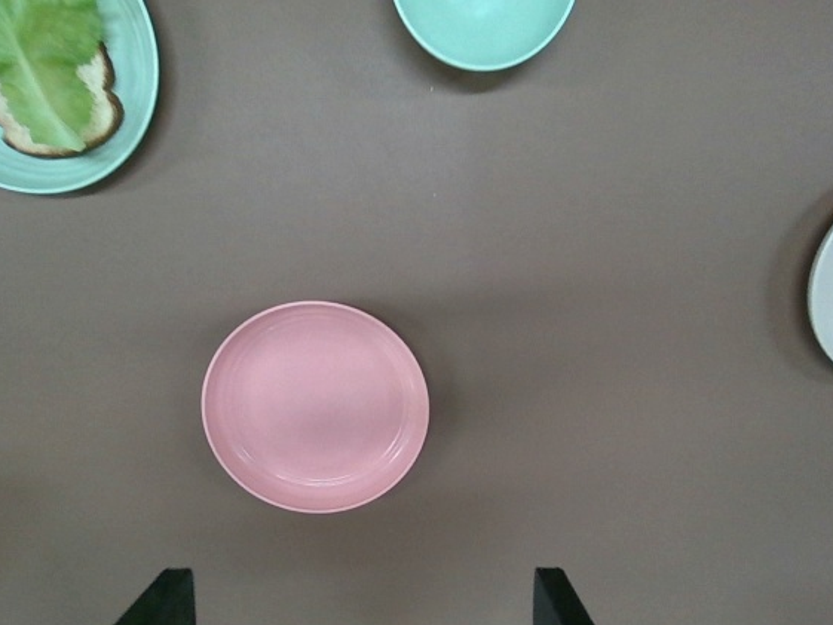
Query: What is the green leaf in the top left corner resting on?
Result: The green leaf is resting on a slice of bread.
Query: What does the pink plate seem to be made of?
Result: Glazed ceramic or smooth plastic
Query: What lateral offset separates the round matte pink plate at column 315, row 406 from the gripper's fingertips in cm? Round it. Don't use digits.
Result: Seven centimetres to the left
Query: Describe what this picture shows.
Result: Seen from above, a grey-brown surface holds an empty pink plate, a turquoise plate with bread and a lettuce leaf, part of another turquoise dish and the edge of a pale one, with two dark gripper fingers at the bottom.
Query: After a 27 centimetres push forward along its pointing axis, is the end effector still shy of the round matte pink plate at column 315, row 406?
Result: Yes
